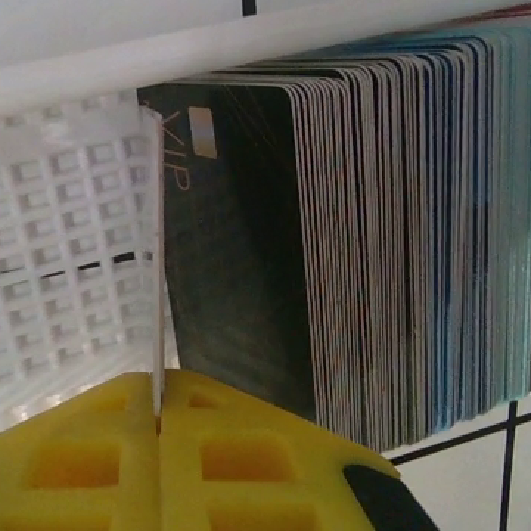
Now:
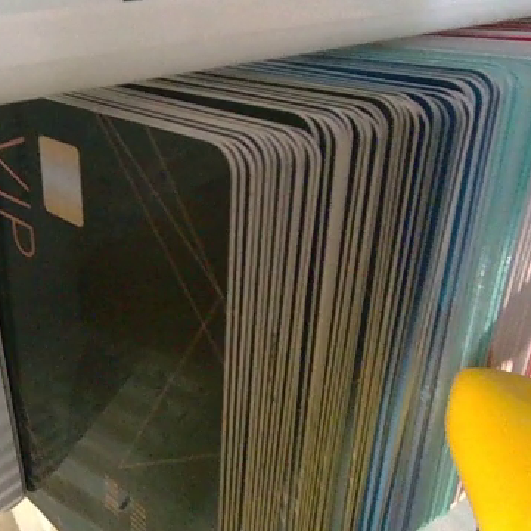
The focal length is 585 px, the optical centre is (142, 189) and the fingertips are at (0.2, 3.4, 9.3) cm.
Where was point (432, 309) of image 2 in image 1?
[468, 205]
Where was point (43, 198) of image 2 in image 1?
[193, 146]
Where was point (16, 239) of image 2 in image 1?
[177, 180]
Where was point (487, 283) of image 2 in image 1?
[520, 191]
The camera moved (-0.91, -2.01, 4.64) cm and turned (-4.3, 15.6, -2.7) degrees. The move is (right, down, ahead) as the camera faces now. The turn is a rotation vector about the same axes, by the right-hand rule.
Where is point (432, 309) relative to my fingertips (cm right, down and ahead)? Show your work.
Match in image 1: (468, 205)
Lens distortion: small
Without the rotation = (468, 205) rotated by (4.3, -15.6, 2.7) degrees = (283, 172)
Shift in x = 283 - 432 = -149 px
Pixels from centre = 283 - 142 = 141 px
Depth = (focal length × move right - pixels from centre × move ahead) / shift = (585 × (-0.91) - 141 × 4.64) / (-149) = (-532.35 - 654.24) / (-149) = -1186.59 / (-149) = 8.0 cm
Right of the camera = (x - centre x) × depth / focal length = (432 - 142) × 8.0 / 585 = 4.0 cm
Down from the camera = (y - centre y) × depth / focal length = (309 - 189) × 8.0 / 585 = 1.6 cm
From the fingertips = (right, down, depth) - fingertips = (4.0, 1.6, 8.0) - (0.2, 3.4, 9.3) = (3.8, -1.8, -1.3) cm
Between the fingers? no
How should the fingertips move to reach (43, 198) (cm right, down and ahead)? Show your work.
Match in image 1: (193, 146)
Lens distortion: small
Without the rotation = (193, 146) rotated by (4.3, -15.6, 2.7) degrees = (35, 99)
Shift in y = 99 - 198 = -99 px
Pixels from centre = 99 - 189 = -90 px
Depth = (focal length × move down - pixels from centre × move ahead) / shift = (585 × (-2.01) - (-90) × 4.64) / (-99) = (-1175.85 - (-417.6)) / (-99) = -758.25 / (-99) = 7.7 cm
Right of the camera = (x - centre x) × depth / focal length = (43 - 142) × 7.7 / 585 = -1.3 cm
Down from the camera = (y - centre y) × depth / focal length = (198 - 189) × 7.7 / 585 = 0.1 cm
From the fingertips = (right, down, depth) - fingertips = (-1.3, 0.1, 7.7) - (0.2, 3.4, 9.3) = (-1.5, -3.3, -1.6) cm
Between the fingers? no
